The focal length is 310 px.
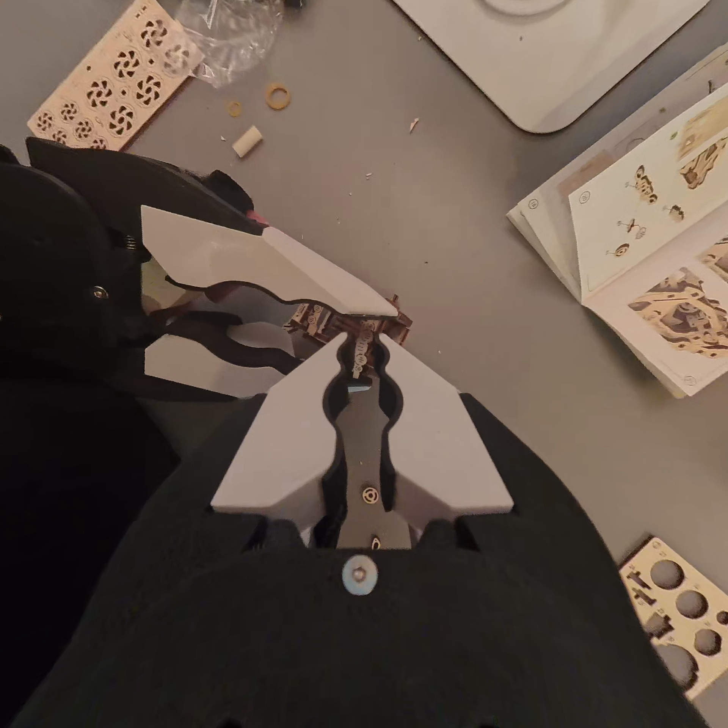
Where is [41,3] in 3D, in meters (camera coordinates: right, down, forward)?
(-0.308, -0.343, 0.291)

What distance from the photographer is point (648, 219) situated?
0.655 feet

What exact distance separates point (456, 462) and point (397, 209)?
229 mm

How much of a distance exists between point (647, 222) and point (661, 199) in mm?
13

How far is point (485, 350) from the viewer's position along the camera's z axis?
238mm

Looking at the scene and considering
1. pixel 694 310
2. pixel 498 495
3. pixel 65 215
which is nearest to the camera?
pixel 498 495

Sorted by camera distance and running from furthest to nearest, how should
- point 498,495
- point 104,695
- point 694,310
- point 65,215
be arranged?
point 694,310
point 65,215
point 498,495
point 104,695

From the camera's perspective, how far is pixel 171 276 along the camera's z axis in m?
0.116

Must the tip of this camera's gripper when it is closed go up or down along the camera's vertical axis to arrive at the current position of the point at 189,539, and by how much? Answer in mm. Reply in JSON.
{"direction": "down", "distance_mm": 48}

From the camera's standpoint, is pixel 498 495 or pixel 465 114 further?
pixel 465 114

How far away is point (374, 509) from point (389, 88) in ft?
1.125

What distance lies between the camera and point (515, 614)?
0.045 m

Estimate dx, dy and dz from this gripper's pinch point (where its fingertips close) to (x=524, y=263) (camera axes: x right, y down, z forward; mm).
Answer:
(122, -62, 81)

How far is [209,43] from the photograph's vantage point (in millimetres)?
264

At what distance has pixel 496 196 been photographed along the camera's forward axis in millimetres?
237

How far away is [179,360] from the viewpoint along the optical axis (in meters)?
0.133

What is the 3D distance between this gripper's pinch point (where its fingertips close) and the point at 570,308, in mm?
175

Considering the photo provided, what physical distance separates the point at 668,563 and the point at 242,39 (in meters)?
0.531

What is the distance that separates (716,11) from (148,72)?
17.55 inches

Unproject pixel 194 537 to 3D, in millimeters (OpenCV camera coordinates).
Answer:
(-32, 33, 58)

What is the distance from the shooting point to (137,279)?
12.3 centimetres

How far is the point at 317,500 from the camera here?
0.069m

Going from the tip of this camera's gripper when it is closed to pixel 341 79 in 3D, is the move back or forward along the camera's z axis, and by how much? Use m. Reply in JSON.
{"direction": "forward", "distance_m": 0.101}

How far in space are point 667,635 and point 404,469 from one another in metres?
0.302

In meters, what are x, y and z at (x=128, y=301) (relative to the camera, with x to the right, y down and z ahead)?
(-0.095, -0.025, 0.124)

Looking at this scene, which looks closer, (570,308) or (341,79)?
(570,308)

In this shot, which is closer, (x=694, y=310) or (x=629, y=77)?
(x=694, y=310)
